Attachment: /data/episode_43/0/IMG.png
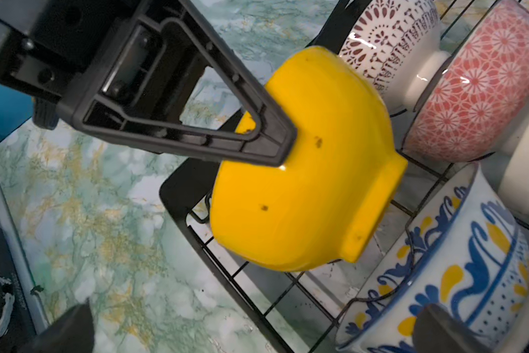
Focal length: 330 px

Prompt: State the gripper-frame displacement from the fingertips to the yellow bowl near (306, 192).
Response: Move 2.3 cm right, 1.2 cm up and 4.2 cm forward.

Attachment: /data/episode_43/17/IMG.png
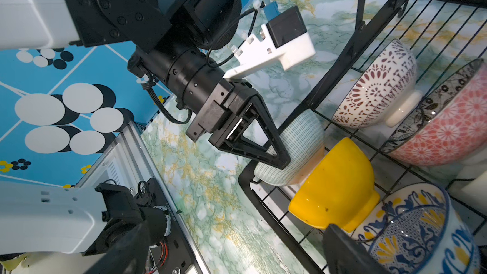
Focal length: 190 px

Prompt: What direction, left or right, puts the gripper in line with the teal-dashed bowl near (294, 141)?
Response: Looks like right.

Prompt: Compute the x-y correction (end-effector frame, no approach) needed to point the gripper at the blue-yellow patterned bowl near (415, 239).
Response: Jog 19.3 cm right and 9.8 cm down.

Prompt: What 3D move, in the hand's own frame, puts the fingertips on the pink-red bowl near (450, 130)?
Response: The fingertips need to go 19.3 cm right, 1.3 cm up and 8.5 cm forward.

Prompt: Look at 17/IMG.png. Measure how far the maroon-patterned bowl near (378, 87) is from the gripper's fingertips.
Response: Around 21.1 cm, I'd say.

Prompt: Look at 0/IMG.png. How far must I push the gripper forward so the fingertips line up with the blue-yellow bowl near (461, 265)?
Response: Estimated 3.6 cm.

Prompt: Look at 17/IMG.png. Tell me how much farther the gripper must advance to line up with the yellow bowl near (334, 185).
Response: It's 8.3 cm.

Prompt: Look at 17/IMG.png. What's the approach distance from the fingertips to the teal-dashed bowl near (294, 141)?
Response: Approx. 12.8 cm.

